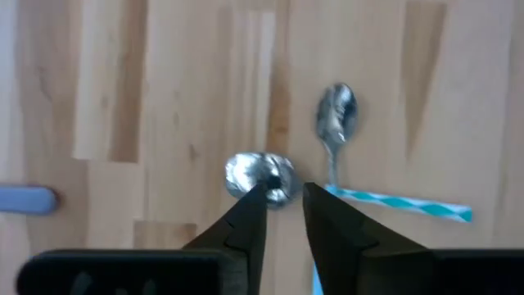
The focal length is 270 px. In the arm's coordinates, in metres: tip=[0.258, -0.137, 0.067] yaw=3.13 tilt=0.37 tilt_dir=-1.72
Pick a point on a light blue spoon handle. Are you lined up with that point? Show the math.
Light blue spoon handle: pixel (26, 200)
Going straight down, the gripper lands at: (273, 180)
Gap right in the picture ≈ -0.166 m
Gap up in the picture ≈ -0.013 m
Picture right, in the arm's axes = (cos(yaw), sin(yaw)) = (cos(3.13), sin(3.13)) = (-1.000, 0.012)
Picture up, in the arm's axes = (-sin(yaw), cos(yaw)) = (-0.012, -1.000)
Move = gap right · picture right + gap up · picture up = -0.166 · (-1.000, 0.012) + (-0.013) · (-0.012, -1.000) = (0.166, 0.011) m
New position = tip + move = (0.258, -0.137) + (0.166, 0.011) = (0.424, -0.126) m
Length of the move = √(0.166² + 0.011²) = 0.166 m
Lined up (within 0.02 m)? 0.166 ≥ 0.02, so no
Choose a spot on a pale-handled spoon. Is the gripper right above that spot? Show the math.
Pale-handled spoon: pixel (337, 111)
Going straight down, the gripper lands at: (273, 180)
Gap right in the picture ≈ 0.044 m
Gap up in the picture ≈ 0.047 m
Picture right, in the arm's axes = (cos(yaw), sin(yaw)) = (cos(3.13), sin(3.13)) = (-1.000, 0.012)
Picture up, in the arm's axes = (-sin(yaw), cos(yaw)) = (-0.012, -1.000)
Move = gap right · picture right + gap up · picture up = 0.044 · (-1.000, 0.012) + 0.047 · (-0.012, -1.000) = (-0.045, -0.046) m
New position = tip + move = (0.258, -0.137) + (-0.045, -0.046) = (0.213, -0.183) m
Length of the move = √((-0.045)² + (-0.046)²) = 0.064 m
Lined up (within 0.02 m)? 0.064 ≥ 0.02, so no
